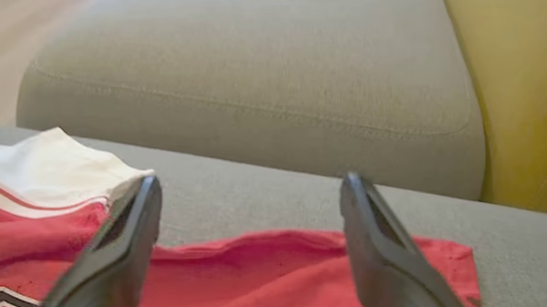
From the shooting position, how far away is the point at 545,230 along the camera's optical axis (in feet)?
1.008

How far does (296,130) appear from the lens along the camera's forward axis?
477 millimetres

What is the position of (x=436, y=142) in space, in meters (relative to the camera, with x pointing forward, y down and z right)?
(0.480, -0.011, 0.168)

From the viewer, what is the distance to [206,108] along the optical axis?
48.4 cm

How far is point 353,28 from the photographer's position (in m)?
0.576

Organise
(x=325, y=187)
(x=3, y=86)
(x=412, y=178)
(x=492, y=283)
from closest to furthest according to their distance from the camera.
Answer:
(x=492, y=283) < (x=325, y=187) < (x=412, y=178) < (x=3, y=86)

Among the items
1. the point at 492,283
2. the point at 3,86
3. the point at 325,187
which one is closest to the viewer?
the point at 492,283

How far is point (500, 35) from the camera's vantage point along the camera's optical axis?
590 mm

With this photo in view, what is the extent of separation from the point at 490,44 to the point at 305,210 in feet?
1.475

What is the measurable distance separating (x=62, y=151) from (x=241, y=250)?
0.180 m

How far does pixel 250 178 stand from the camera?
33.0 centimetres

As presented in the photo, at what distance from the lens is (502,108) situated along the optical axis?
21.06 inches

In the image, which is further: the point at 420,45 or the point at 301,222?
the point at 420,45

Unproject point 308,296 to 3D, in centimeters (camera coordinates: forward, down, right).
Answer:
(22.7, 7.1, 1.7)

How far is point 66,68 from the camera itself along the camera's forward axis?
1.672 feet

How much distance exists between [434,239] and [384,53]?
302 millimetres

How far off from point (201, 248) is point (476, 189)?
1.186ft

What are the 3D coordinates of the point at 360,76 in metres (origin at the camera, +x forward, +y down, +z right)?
(0.497, -0.083, 0.094)

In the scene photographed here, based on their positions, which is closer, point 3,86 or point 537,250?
point 537,250

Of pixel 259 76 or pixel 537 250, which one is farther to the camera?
pixel 259 76

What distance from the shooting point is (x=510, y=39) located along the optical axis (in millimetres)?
554

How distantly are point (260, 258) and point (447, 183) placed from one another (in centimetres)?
31.0

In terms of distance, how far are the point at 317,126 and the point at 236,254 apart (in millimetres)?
260
